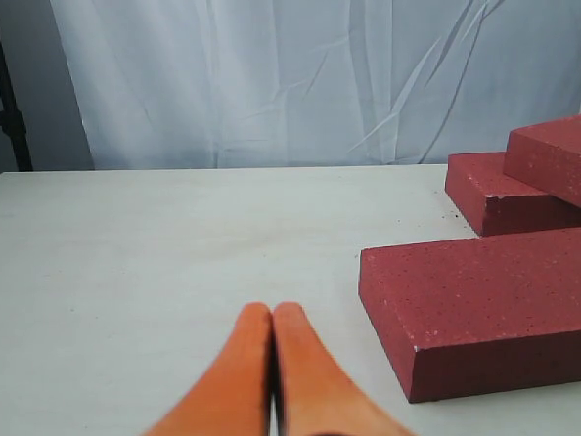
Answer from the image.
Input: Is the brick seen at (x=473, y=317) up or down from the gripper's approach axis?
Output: Down.
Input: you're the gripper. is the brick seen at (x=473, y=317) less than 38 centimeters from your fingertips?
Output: Yes.
